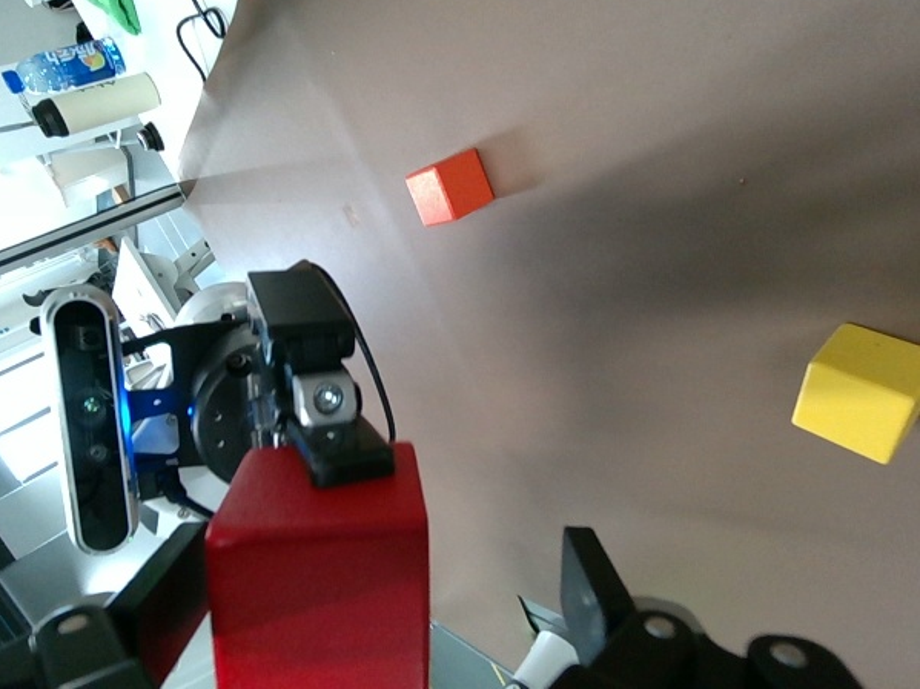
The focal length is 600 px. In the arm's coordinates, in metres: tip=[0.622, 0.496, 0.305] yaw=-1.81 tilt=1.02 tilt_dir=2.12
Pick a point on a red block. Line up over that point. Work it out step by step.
Red block: at (317, 573)
Spot straight below the gripper: (393, 539)
Offset right in the picture ≈ 0.003 m
Offset up in the picture ≈ 0.020 m, after correcting for the viewing angle (in raw pixels, the point is below the landing spot)
Picture right, in the arm's axes = (cos(yaw), sin(yaw)) = (cos(-1.81), sin(-1.81)) = (-0.237, -0.972)
Picture up, in the arm's axes = (-sin(yaw), cos(yaw)) = (0.972, -0.237)
Move = offset right * picture right + offset up * picture up = 0.003 * (-0.237, -0.972) + 0.020 * (0.972, -0.237) = (0.019, -0.008) m
New position = tip + move = (0.622, 0.496) + (0.019, -0.008) = (0.641, 0.488) m
Distance to move = sqrt(0.019^2 + (-0.008)^2) = 0.021 m
Lined up before moving (within 0.02 m)? 0.021 >= 0.02, so no
